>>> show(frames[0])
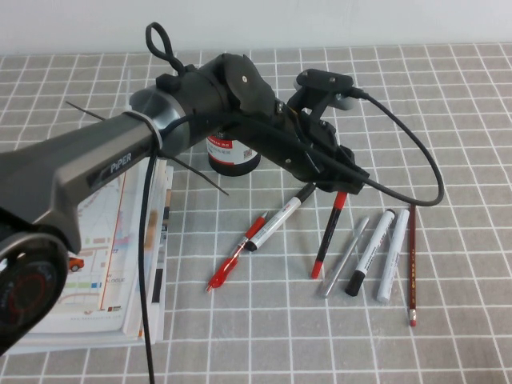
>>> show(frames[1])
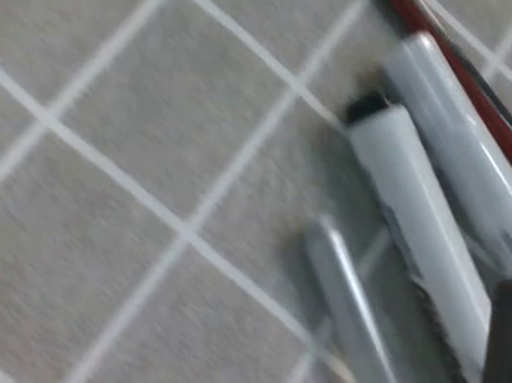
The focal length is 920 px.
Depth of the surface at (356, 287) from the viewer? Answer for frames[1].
211 millimetres

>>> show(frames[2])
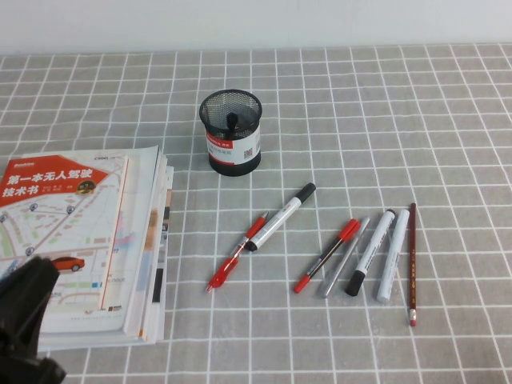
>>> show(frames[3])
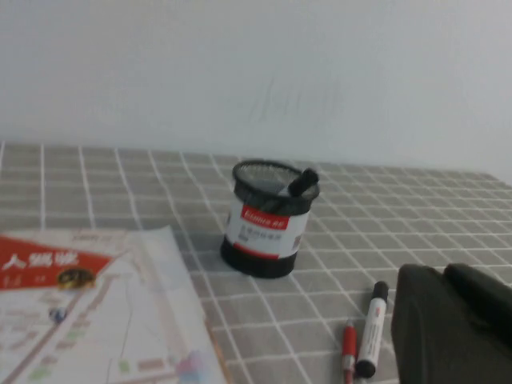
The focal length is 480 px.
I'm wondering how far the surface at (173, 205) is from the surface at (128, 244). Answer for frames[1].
14 millimetres

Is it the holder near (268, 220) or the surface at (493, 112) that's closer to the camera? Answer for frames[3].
the holder near (268, 220)

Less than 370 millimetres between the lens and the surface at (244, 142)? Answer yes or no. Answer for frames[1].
yes

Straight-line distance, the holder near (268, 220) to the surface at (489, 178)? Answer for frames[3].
636 millimetres

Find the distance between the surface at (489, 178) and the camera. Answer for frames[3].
923 millimetres

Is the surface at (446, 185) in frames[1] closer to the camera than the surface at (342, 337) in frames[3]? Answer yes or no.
yes

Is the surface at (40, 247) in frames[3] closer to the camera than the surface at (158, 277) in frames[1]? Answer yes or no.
no

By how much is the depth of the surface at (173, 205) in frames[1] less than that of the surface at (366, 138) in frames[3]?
654 millimetres

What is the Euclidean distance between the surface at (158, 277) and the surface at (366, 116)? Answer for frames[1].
62 millimetres

